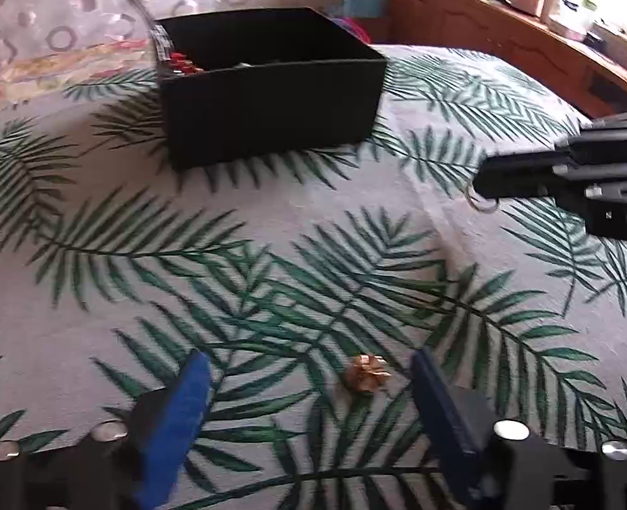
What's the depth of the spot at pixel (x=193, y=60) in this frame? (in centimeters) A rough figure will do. Looks like 26cm.
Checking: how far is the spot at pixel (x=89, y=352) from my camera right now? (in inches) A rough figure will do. 5in.
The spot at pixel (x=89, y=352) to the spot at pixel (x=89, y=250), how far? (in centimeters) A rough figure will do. Best guess: 5cm.
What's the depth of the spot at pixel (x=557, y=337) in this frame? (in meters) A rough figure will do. Somewhere near 0.16m.
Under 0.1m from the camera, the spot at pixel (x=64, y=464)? yes
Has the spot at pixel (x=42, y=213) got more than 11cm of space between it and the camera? yes
